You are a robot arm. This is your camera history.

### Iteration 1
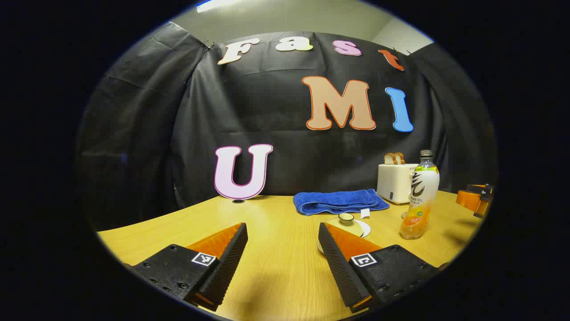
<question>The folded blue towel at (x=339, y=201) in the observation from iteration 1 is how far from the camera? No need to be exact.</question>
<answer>It's about 18 inches away.</answer>
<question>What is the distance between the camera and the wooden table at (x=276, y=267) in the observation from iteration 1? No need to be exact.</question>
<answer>Roughly 7 inches from the viewpoint.</answer>

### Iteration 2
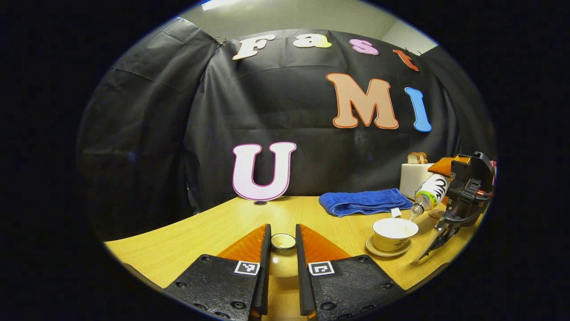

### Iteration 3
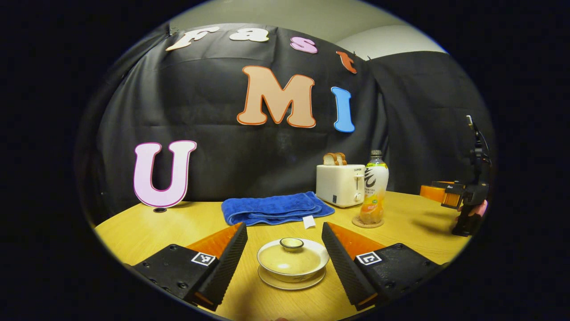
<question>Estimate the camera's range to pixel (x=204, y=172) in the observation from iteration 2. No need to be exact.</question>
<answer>The depth is 23 inches.</answer>
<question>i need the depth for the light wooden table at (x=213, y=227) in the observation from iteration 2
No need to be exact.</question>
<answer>Roughly 11 inches.</answer>
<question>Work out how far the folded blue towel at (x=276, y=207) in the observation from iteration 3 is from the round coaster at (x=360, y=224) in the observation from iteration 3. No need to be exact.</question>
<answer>Estimated: 10 inches.</answer>
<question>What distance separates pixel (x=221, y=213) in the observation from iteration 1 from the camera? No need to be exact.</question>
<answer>Close to 16 inches.</answer>
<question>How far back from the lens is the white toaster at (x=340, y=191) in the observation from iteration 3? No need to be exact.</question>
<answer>Close to 17 inches.</answer>
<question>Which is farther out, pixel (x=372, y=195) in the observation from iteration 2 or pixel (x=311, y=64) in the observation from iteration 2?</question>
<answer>Pixel (x=311, y=64) in the observation from iteration 2 lies farther out.</answer>
